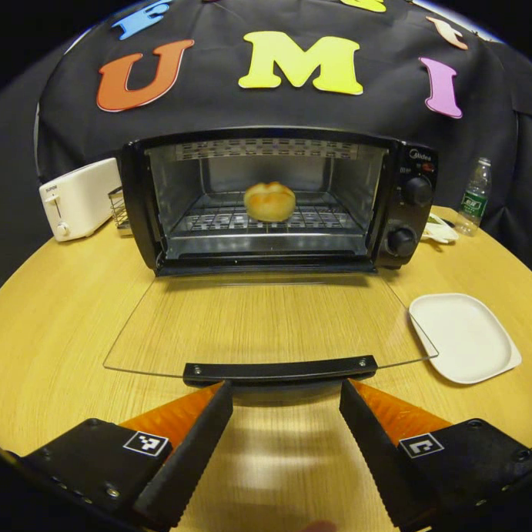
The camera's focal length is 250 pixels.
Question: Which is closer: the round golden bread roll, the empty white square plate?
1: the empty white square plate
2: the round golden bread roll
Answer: 1

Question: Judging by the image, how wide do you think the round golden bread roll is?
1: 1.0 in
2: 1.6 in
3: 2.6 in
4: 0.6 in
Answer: 3

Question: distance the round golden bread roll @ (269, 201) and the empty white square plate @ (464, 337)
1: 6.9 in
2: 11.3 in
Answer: 2

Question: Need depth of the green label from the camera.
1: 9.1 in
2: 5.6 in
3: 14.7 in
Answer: 3

